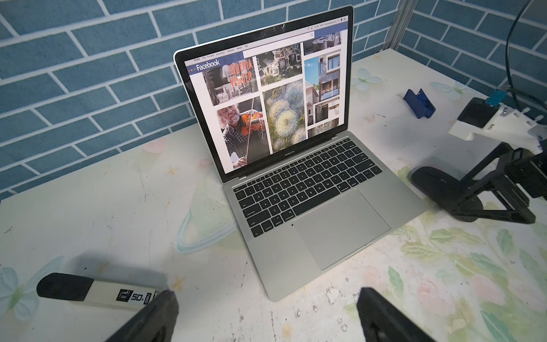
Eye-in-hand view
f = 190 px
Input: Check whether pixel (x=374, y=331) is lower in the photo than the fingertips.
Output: Yes
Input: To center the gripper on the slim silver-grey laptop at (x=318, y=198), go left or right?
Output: Right
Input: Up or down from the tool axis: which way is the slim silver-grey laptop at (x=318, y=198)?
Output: Down
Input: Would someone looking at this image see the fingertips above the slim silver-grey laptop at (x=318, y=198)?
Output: No
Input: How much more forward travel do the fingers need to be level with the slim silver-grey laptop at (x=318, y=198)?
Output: 23.7 cm
